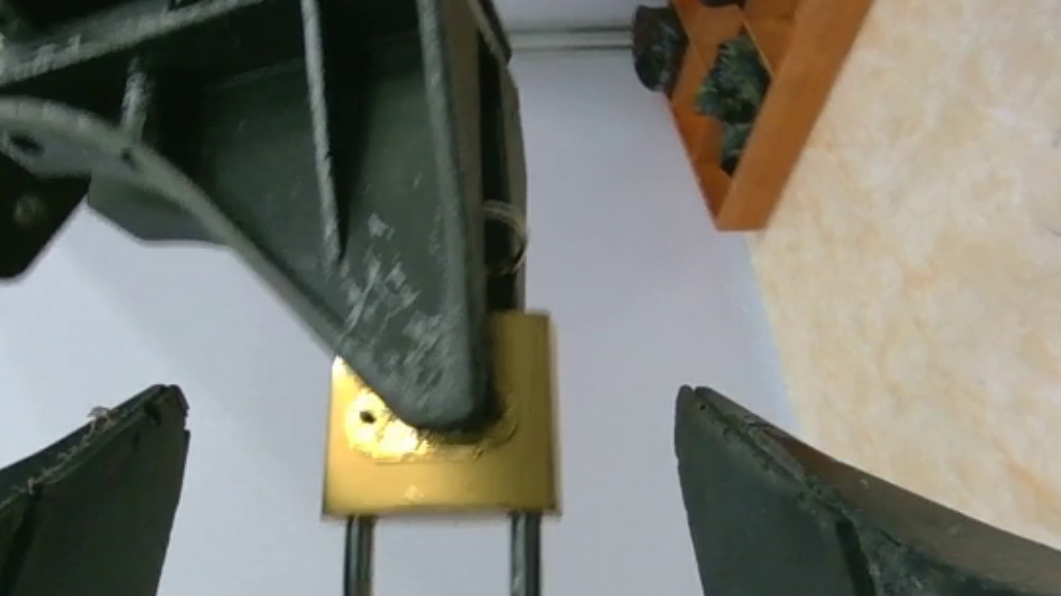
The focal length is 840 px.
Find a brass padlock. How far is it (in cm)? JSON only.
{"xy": [401, 468], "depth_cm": 12.3}
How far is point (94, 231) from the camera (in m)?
0.86
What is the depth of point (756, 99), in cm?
69.0
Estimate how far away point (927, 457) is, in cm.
56.7
